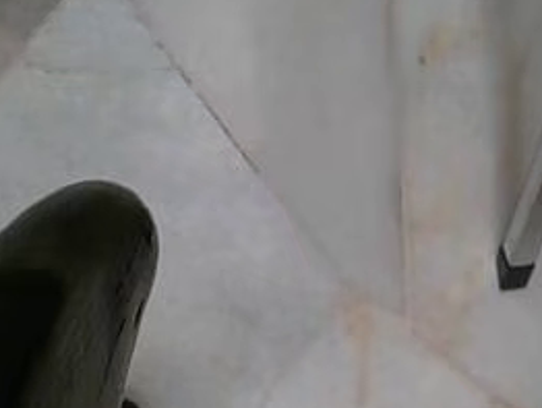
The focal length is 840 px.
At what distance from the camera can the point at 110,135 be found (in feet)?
2.158

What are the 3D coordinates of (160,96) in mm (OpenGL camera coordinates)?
(-87, 85, -662)

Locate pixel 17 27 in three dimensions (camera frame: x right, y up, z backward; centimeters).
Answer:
(-19.9, 13.8, -65.7)

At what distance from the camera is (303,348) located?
0.660m

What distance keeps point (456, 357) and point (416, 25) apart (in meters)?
0.272

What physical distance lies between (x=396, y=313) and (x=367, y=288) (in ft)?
0.102

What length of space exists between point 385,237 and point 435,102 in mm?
117

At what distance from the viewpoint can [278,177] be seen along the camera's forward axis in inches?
26.20

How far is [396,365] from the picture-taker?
2.179 feet

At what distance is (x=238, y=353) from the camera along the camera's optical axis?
2.155ft

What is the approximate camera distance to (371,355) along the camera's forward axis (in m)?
0.663

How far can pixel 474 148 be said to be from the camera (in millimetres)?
677

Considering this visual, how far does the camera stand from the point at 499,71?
26.81 inches

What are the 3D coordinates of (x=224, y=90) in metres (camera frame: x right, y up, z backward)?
(-0.036, 0.091, -0.665)

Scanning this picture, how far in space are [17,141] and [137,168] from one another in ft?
0.315

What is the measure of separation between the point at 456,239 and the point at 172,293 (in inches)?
9.18

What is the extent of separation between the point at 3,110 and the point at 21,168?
0.048 meters

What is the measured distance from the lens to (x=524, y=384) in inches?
26.37
